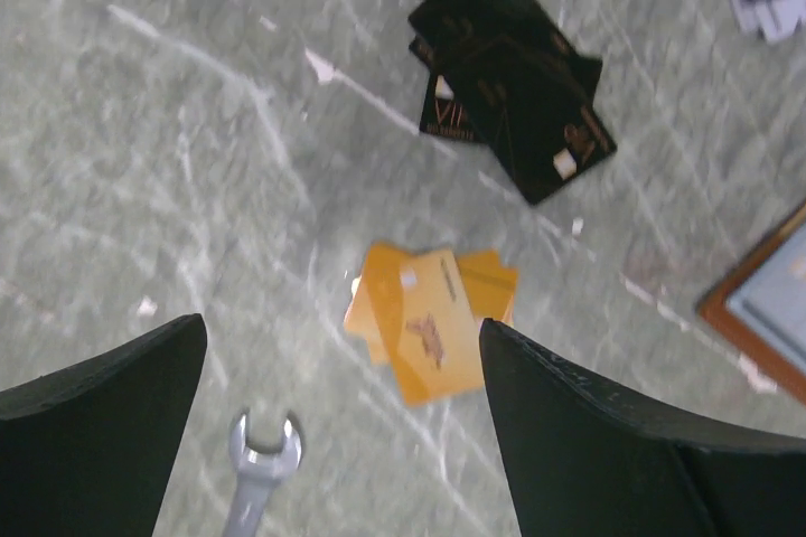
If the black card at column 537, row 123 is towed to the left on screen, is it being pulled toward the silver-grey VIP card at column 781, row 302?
no
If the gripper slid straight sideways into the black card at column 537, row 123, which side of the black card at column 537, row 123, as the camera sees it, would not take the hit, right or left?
right
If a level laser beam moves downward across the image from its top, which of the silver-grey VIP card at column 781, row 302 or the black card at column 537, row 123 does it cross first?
the black card
